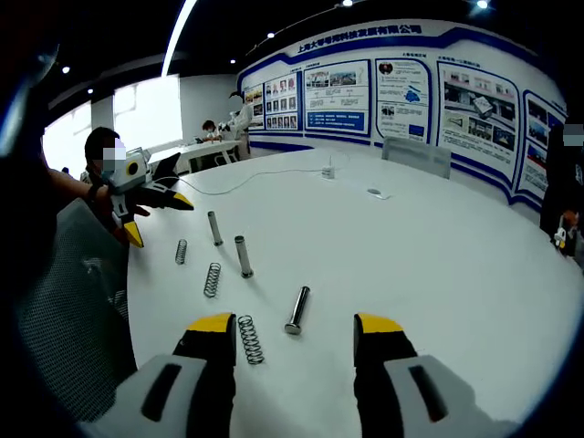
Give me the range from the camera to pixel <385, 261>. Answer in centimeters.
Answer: roughly 26.2 cm
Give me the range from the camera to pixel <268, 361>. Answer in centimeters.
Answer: roughly 14.4 cm
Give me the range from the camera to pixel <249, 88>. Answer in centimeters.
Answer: roughly 345.4 cm
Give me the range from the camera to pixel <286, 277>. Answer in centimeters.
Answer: roughly 24.3 cm
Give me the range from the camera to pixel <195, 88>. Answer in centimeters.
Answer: roughly 307.2 cm
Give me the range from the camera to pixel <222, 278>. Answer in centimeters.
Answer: roughly 23.9 cm
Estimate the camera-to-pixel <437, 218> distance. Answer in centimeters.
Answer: roughly 37.6 cm
